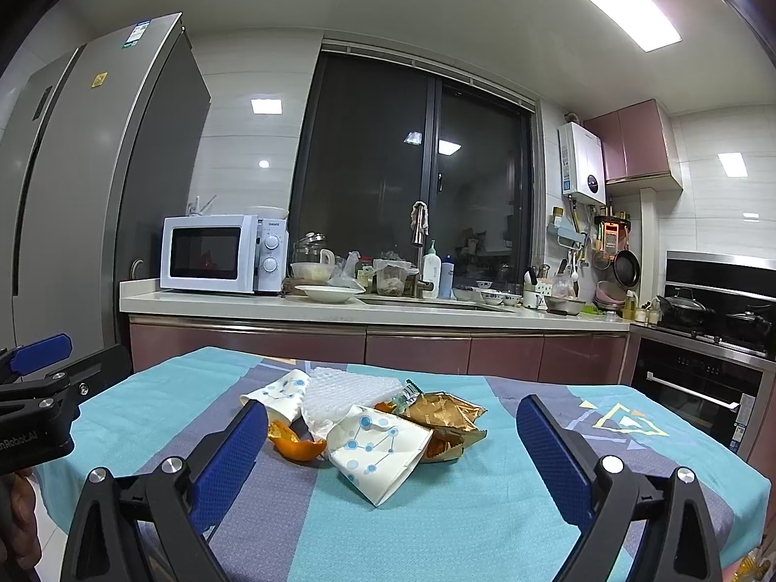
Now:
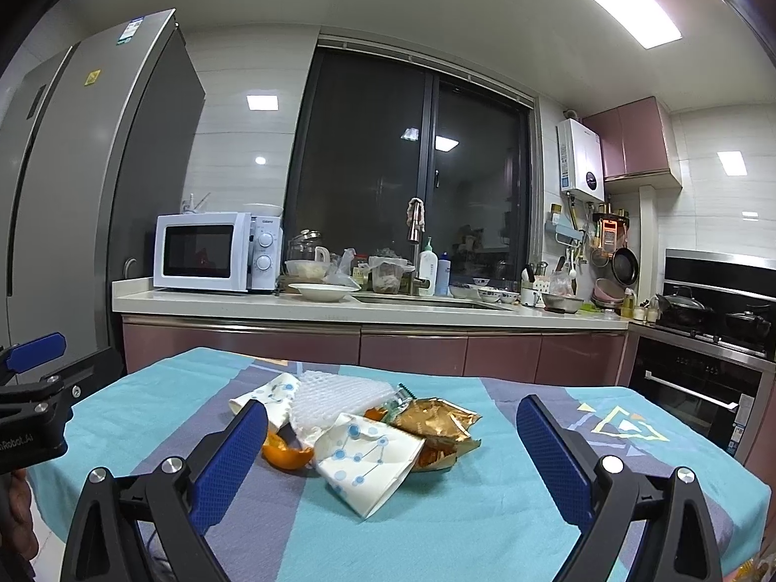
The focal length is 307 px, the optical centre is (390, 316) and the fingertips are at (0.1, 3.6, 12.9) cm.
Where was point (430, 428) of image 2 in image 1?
[438, 420]
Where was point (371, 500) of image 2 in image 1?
[382, 488]
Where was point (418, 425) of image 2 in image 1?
[427, 417]
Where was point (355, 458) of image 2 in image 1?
[366, 448]
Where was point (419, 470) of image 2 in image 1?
[427, 460]
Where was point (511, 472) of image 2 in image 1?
[515, 463]
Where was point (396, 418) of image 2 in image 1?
[406, 411]
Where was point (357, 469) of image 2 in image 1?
[369, 458]
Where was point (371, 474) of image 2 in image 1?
[382, 462]
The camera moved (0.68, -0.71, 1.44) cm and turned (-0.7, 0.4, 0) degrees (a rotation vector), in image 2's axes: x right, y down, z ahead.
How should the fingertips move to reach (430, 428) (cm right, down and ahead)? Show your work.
In image 1: (438, 420)
Lens distortion: too large to triangulate
Depth ≈ 27.3 cm
Right of the camera ≈ 3.8 cm
Down from the camera ≈ 10.5 cm
From the fingertips = (right, down, depth) − fingertips = (3.8, 10.5, 27.3) − (0.1, 3.6, 12.9) = (3.7, 6.9, 14.4) cm
Between the fingers? no
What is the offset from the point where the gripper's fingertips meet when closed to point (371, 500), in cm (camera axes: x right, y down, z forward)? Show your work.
In image 1: (382, 488)
Lens distortion: too large to triangulate
Depth ≈ 20.7 cm
Right of the camera ≈ -1.5 cm
Down from the camera ≈ 14.2 cm
From the fingertips = (right, down, depth) − fingertips = (-1.5, 14.2, 20.7) − (0.1, 3.6, 12.9) = (-1.6, 10.6, 7.8) cm
Between the fingers? no
